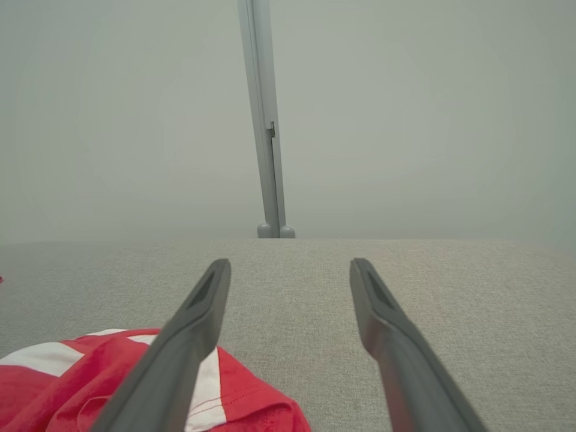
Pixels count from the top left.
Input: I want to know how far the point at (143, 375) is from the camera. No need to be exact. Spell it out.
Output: sixty millimetres
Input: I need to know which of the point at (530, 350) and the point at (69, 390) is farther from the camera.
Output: the point at (530, 350)
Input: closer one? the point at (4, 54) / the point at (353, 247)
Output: the point at (353, 247)
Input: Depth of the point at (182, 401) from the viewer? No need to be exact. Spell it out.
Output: sixty-two millimetres
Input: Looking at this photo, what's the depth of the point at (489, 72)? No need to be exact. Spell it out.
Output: five hundred eighty-one millimetres
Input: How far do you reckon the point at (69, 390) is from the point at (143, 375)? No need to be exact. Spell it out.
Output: one hundred seventy-seven millimetres
